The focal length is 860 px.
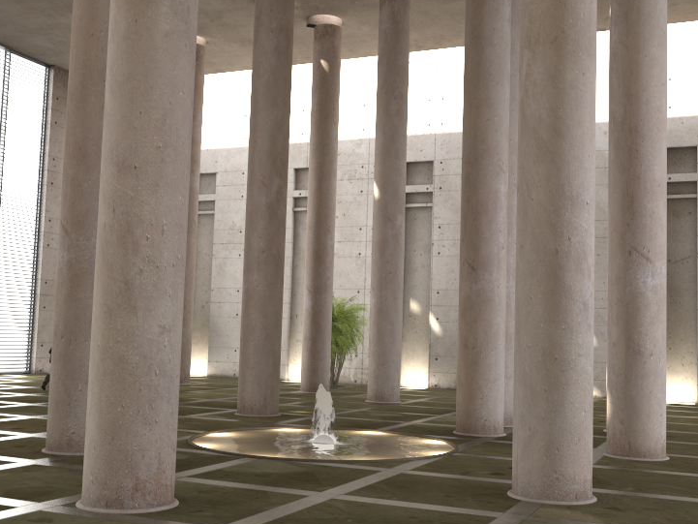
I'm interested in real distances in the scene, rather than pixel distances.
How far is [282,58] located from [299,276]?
1364cm

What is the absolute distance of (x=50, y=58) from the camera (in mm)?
28897

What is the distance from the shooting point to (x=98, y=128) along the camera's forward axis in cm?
1095

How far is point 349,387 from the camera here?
26.3m

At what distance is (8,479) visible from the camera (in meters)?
8.72

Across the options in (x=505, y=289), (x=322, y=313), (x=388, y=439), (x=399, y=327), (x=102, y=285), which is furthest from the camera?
(x=322, y=313)

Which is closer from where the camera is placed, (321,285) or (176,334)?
(176,334)

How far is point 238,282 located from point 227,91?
7.03m

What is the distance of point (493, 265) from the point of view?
14268 millimetres

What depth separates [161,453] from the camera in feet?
24.6

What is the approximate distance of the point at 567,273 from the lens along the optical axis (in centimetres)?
848

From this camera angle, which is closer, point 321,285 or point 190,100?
point 190,100

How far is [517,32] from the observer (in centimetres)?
1637

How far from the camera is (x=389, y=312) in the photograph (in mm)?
20769

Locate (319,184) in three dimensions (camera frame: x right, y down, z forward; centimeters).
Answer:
(-80, -214, 2377)

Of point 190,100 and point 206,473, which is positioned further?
point 206,473

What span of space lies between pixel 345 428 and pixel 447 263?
1364 centimetres

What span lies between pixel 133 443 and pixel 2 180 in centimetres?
2262

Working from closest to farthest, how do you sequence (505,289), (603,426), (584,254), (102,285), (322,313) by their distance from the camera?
(102,285), (584,254), (505,289), (603,426), (322,313)

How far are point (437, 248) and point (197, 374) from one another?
10070 millimetres

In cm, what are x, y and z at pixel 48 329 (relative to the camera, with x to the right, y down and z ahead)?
(-1016, 230, 2925)

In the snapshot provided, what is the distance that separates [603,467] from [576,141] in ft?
14.9

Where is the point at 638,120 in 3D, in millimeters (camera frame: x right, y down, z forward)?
(4091, -1997, 12077)
